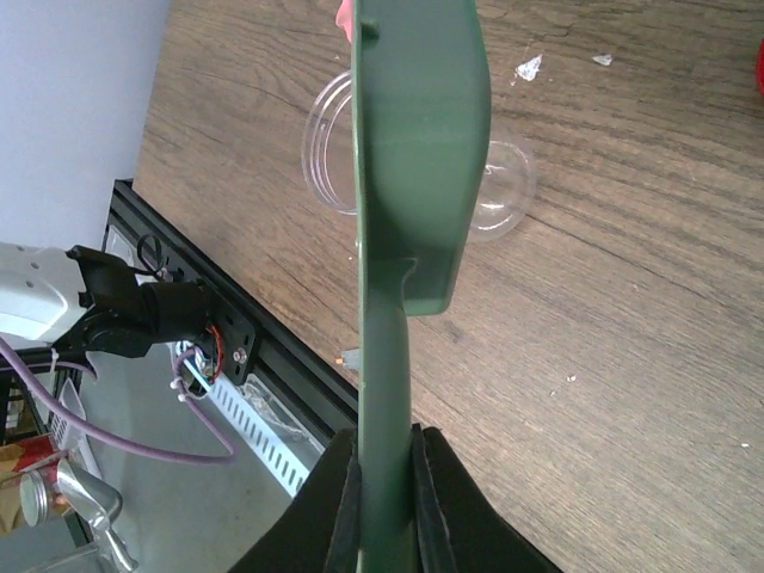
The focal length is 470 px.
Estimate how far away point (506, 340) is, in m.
0.292
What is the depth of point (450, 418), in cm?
31.9
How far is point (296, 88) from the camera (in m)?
0.416
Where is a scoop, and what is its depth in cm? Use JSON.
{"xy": [88, 494], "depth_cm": 63.9}
